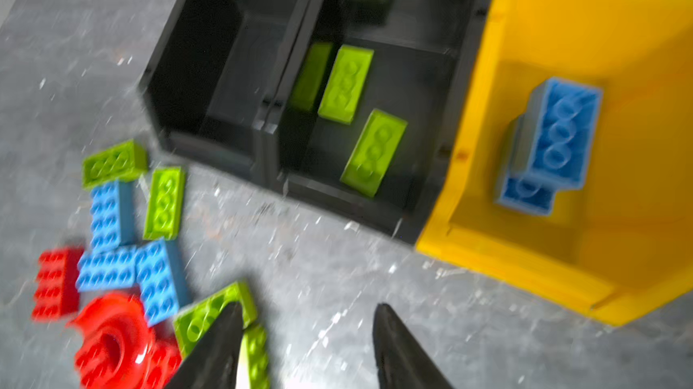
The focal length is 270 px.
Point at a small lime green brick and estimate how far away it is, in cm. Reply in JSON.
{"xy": [120, 163], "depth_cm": 28.7}
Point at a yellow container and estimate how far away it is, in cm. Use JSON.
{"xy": [619, 252], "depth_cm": 16.5}
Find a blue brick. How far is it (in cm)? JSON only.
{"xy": [112, 196], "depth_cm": 27.9}
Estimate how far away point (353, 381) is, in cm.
21.3
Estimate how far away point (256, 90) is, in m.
0.28
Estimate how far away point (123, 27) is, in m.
0.36
